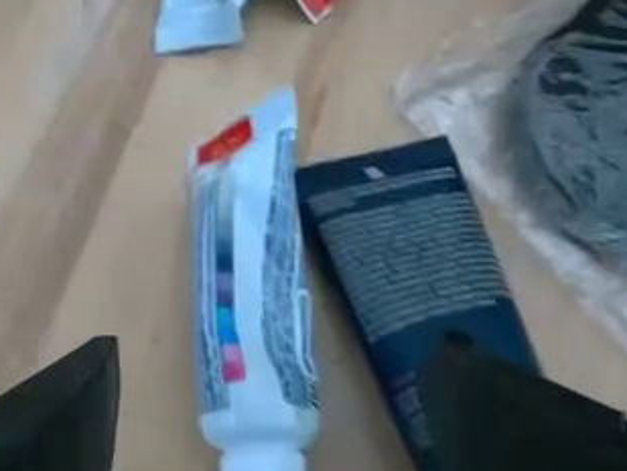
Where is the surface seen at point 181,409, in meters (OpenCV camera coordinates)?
(-0.029, 0.038, 0.143)

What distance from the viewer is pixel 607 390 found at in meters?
0.162

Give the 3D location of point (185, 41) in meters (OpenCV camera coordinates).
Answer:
(-0.037, -0.056, 0.190)

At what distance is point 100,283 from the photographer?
0.492 feet

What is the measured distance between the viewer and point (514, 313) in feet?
0.501

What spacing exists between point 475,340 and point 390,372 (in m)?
0.019

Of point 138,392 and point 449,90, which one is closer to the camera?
point 138,392

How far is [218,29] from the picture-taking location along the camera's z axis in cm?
19.0

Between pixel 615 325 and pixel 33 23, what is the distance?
0.173m

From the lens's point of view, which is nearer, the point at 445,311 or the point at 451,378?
the point at 451,378

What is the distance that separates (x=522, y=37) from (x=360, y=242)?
3.56 inches

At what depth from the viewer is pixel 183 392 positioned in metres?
0.145

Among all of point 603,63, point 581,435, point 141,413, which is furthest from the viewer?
point 603,63

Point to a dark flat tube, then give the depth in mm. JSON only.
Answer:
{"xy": [414, 277], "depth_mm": 155}

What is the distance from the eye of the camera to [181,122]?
0.179m

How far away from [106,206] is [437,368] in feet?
0.301

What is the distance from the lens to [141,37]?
0.191 metres

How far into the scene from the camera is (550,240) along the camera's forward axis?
0.589ft

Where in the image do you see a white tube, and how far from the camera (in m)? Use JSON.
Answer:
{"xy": [252, 378], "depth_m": 0.135}
